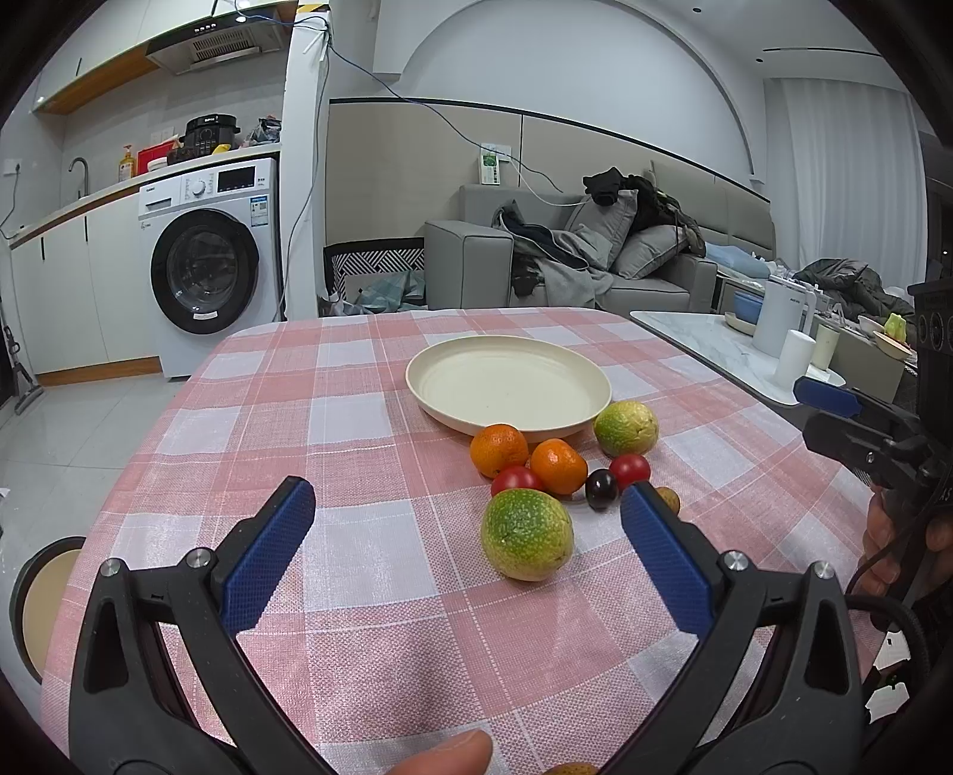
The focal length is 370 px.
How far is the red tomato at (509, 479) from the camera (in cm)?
23.3
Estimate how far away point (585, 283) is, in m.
1.313
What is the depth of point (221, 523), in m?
0.185
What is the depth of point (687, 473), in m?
0.252
